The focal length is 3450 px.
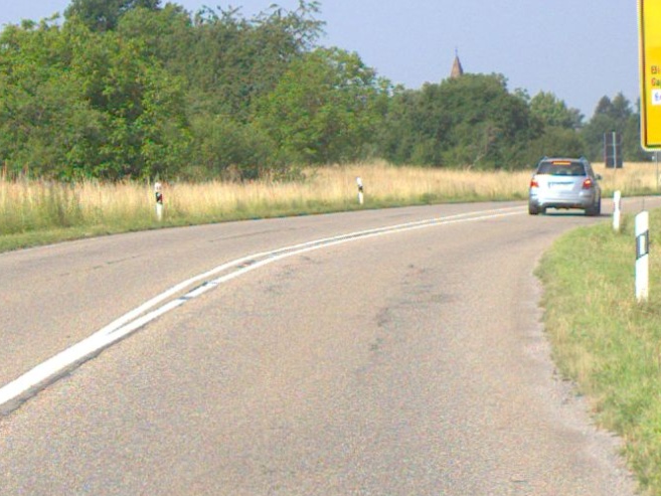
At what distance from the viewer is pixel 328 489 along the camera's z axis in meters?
17.2

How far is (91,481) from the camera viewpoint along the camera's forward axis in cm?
1712

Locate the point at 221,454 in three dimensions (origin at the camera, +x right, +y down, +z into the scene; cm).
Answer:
(-59, 111, 1873)

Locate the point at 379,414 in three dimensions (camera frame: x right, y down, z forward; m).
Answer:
(0.32, 1.05, 21.93)

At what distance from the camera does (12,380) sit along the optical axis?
23847 millimetres

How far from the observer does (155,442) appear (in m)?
19.6

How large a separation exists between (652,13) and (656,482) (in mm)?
47495

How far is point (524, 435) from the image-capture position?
20.3 meters

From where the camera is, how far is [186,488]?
1692 centimetres

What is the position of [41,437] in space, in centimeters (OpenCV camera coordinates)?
(-165, 107, 1961)

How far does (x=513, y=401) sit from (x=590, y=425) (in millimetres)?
1920

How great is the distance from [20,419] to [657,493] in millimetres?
5292

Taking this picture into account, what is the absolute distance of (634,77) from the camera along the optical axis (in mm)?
64157

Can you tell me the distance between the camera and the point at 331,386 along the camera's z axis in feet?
79.5

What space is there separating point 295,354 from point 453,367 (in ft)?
4.85

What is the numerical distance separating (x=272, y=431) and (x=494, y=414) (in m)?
2.32

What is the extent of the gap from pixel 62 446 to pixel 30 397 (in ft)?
11.6

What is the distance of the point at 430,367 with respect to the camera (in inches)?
1060
